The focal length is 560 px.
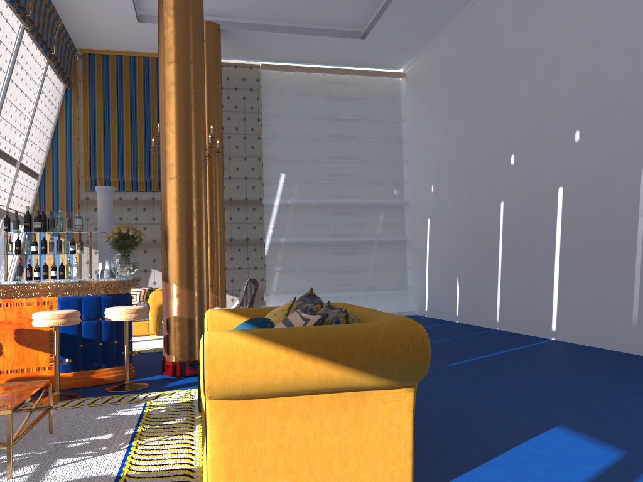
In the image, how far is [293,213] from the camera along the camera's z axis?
1251 cm

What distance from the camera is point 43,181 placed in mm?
11407

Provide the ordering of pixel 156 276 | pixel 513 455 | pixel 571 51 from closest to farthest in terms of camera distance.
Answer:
pixel 513 455 < pixel 571 51 < pixel 156 276

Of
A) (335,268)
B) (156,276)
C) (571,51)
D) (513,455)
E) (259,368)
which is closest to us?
(259,368)

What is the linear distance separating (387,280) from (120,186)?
20.4 ft

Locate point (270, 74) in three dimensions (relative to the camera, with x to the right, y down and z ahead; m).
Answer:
(-1.42, -3.87, 12.53)

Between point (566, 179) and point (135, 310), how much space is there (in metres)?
5.78

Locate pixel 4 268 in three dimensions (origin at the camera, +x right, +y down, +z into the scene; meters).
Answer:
(-3.78, 0.25, 6.39)

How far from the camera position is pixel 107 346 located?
5.63 metres

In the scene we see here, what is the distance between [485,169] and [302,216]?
4440 mm

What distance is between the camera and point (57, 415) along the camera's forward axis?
14.2ft

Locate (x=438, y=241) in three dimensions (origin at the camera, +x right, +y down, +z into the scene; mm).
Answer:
(2198, -117, 11646)

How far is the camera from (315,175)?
499 inches

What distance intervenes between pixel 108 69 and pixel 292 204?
15.7 feet

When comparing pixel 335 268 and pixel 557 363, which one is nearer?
pixel 557 363

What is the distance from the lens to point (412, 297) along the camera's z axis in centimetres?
1308

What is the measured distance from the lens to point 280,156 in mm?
12493

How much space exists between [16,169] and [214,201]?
350cm

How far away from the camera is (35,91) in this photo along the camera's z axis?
9981 mm

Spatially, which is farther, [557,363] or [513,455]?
[557,363]

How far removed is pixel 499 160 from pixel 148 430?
730 cm

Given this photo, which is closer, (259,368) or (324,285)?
(259,368)

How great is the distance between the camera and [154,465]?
10.3 ft
